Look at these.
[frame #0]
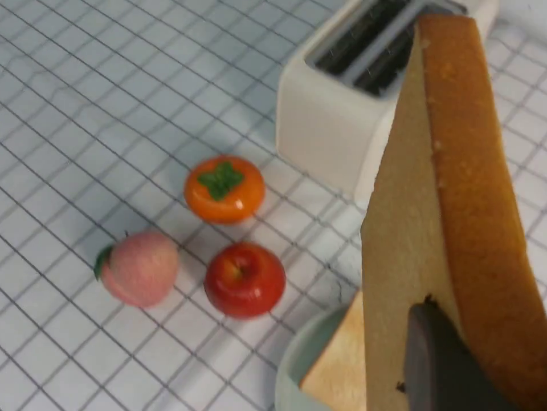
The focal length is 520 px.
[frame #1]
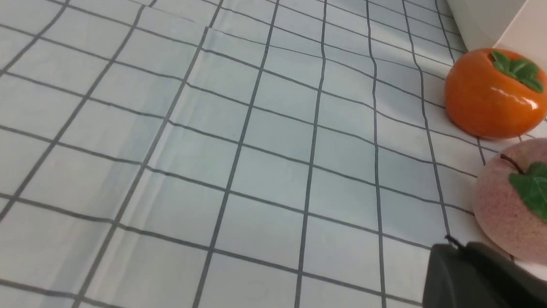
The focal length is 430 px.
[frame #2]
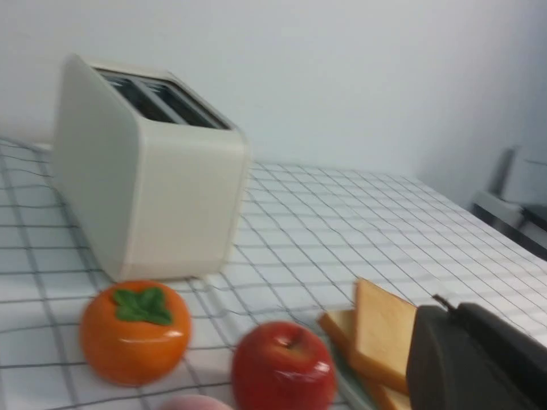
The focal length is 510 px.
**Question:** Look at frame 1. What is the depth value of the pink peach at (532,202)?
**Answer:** Looks like 23.0 cm.

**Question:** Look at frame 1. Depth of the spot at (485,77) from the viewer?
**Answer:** Its depth is about 31.5 cm.

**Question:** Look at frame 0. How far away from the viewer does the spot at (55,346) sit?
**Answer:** Looks like 53.3 cm.

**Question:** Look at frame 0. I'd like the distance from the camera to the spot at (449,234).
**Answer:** Estimated at 9.4 cm.

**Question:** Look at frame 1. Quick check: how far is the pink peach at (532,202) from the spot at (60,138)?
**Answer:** Close to 25.8 cm.

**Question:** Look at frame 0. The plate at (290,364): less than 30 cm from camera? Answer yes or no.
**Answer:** no

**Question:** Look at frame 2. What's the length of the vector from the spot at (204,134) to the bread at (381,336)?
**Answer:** 25.0 cm

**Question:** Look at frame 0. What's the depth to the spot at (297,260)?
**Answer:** Approximately 56.2 cm.

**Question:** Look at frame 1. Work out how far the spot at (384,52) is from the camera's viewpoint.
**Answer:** Its depth is about 40.4 cm.

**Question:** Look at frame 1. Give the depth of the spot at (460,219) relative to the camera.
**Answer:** Its depth is about 27.4 cm.

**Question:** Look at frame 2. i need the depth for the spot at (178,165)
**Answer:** The camera is 44.0 cm from the spot at (178,165).

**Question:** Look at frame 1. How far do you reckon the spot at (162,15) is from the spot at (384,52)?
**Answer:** Estimated: 19.9 cm.

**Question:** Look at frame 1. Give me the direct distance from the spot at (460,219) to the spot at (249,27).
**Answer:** Estimated: 22.6 cm.

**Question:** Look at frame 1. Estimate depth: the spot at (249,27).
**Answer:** Looks like 37.1 cm.

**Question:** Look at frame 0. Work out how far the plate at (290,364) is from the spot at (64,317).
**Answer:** Estimated: 24.7 cm.

